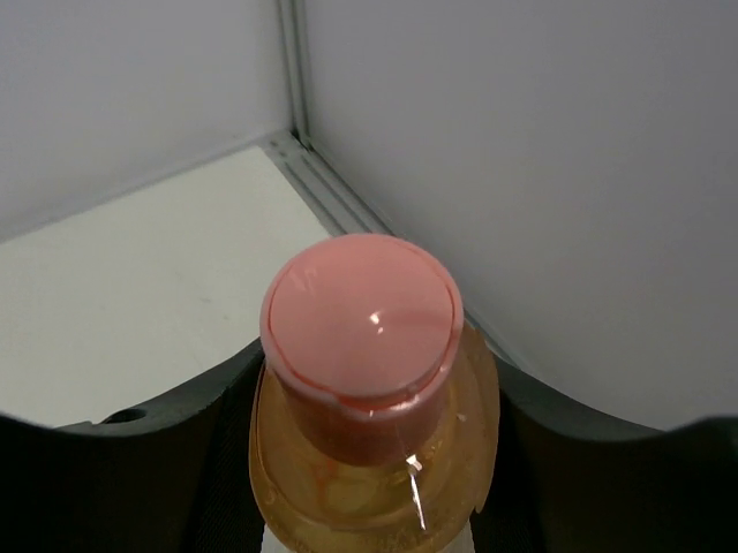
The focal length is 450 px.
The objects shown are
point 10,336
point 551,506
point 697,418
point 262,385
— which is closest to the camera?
point 551,506

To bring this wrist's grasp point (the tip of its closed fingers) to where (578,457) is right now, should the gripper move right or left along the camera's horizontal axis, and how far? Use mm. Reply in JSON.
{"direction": "right", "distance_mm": 26}

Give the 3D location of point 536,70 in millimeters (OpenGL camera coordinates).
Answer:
(124, 159, -341)

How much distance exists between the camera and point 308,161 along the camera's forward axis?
0.702 m

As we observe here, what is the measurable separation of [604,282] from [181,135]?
571mm

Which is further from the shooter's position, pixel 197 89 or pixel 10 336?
pixel 197 89

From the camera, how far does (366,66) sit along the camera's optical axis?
518 millimetres

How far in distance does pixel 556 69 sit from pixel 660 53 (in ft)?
0.238

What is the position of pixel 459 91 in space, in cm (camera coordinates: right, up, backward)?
(7.9, 17.5, -41.6)

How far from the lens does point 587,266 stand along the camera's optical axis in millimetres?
392

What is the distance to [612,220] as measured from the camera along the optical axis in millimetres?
349

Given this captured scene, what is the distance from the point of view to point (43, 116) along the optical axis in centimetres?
51.6

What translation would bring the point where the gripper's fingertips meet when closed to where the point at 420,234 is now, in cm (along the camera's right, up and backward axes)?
(6.2, 7.7, -44.9)

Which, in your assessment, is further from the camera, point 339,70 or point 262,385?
point 339,70

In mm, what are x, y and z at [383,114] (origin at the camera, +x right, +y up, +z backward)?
(11, 197, -536)

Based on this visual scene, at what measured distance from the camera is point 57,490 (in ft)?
0.153

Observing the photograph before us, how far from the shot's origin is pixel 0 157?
52.2 cm

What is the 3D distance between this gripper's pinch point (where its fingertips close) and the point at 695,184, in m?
0.261

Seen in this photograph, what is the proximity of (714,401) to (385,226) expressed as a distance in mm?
423

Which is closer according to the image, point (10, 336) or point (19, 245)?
point (10, 336)

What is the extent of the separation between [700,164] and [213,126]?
59.5 centimetres

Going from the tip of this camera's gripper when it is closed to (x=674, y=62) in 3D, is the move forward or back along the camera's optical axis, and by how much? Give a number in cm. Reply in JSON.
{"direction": "forward", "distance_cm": 11.5}

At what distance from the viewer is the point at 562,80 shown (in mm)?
327

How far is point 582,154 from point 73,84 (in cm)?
54.7

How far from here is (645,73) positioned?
28.1 centimetres

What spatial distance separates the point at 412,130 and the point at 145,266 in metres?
0.362

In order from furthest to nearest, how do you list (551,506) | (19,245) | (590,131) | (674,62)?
(19,245) > (590,131) > (674,62) > (551,506)
